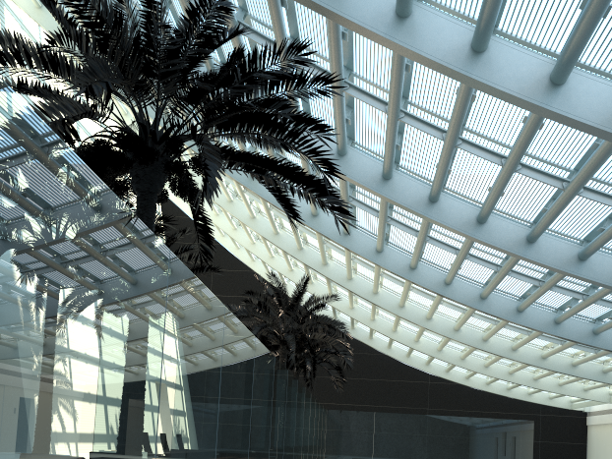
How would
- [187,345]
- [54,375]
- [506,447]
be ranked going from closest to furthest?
1. [54,375]
2. [187,345]
3. [506,447]

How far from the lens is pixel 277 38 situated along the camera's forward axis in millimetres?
13008

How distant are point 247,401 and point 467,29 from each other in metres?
5.51

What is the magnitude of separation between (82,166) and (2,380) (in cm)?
147

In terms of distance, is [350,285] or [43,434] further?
[350,285]

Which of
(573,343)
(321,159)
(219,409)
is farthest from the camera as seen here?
(573,343)

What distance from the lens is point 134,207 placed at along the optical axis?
36283mm

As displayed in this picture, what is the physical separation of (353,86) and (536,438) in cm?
2940

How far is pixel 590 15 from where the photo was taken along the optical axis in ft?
28.0

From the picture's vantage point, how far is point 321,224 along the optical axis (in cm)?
2239

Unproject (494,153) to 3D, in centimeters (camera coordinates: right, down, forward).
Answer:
(280, -109, 1317)

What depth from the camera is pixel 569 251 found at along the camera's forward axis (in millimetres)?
15688

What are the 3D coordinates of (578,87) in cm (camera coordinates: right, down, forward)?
(303, -154, 1001)

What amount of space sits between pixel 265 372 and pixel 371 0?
6093 millimetres

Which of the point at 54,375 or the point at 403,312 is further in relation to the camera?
the point at 403,312

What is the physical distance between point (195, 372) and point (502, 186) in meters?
7.30

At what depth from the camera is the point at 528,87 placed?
33.0ft

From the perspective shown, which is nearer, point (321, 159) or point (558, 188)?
point (321, 159)

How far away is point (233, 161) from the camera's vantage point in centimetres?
1066

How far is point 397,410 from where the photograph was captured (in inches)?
1549

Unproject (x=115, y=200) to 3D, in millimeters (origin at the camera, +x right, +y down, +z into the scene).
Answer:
(-1191, -172, 5419)

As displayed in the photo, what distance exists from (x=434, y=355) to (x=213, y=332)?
83.6 ft

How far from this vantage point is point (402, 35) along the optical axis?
1029cm
